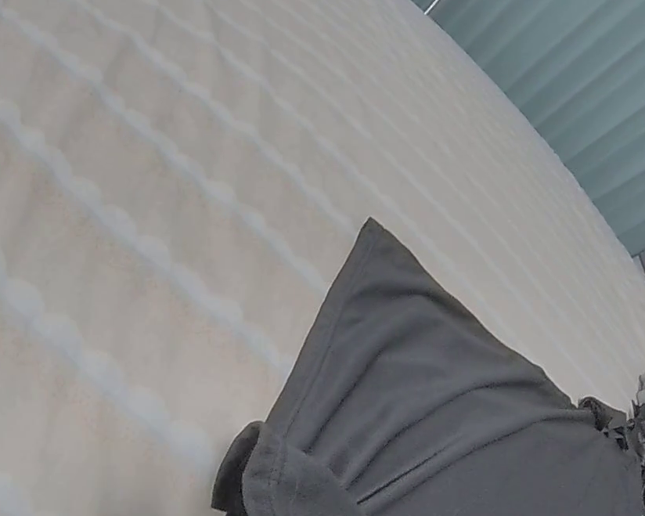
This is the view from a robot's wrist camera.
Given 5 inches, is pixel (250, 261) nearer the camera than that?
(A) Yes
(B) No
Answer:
B
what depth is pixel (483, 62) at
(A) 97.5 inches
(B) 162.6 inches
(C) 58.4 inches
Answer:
C
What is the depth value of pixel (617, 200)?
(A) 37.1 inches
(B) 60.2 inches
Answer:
B
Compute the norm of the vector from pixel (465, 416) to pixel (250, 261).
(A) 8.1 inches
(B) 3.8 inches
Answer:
A
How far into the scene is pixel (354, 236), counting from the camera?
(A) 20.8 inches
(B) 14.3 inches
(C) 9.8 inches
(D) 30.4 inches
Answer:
B
